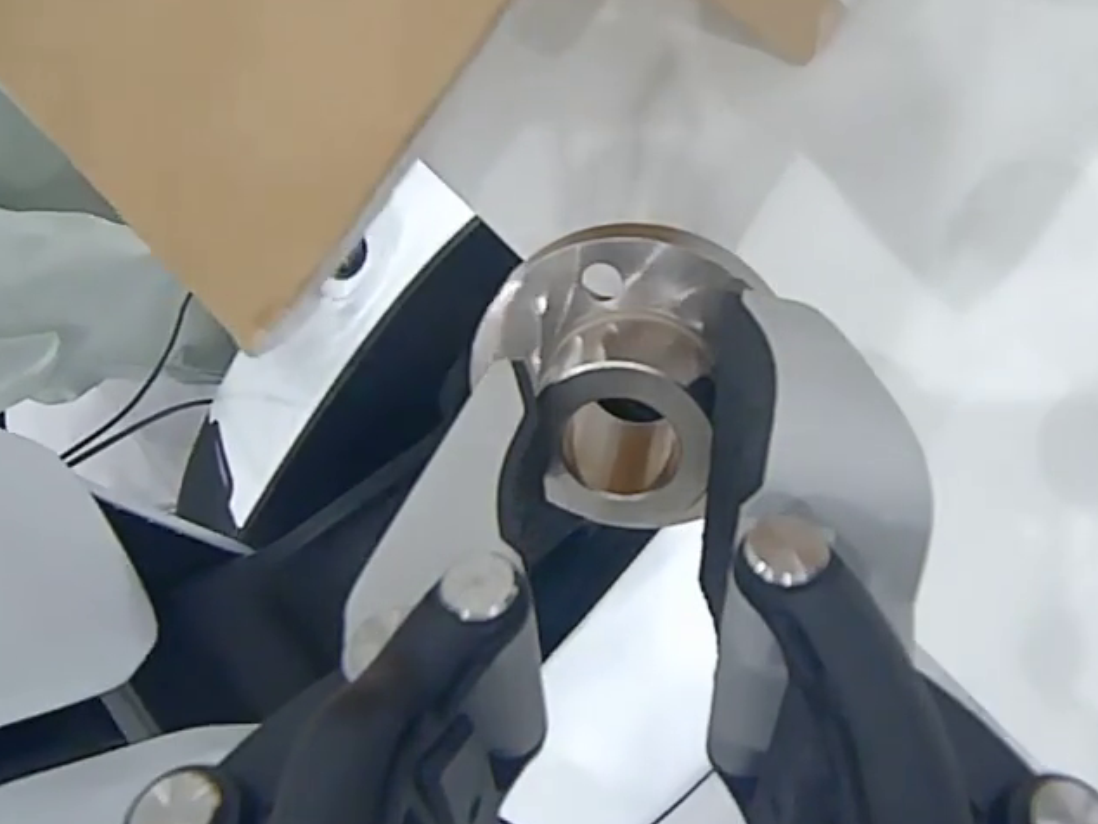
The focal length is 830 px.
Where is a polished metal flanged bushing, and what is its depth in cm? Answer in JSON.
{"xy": [607, 319], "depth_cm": 12.7}
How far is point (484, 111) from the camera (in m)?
0.378
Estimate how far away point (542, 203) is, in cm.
37.0
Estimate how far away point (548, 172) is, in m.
0.367
